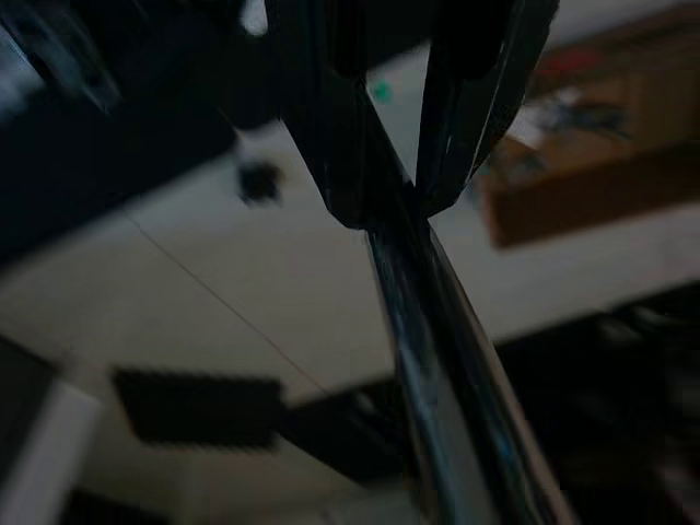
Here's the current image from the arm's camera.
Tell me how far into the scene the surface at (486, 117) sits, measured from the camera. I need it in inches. ~3 inches
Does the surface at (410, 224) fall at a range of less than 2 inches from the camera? No
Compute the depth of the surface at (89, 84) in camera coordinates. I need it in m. ~0.65 metres
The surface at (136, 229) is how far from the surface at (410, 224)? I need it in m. ~0.85 metres
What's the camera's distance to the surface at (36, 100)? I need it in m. ~0.66 metres
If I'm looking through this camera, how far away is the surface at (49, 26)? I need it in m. ~0.59 metres
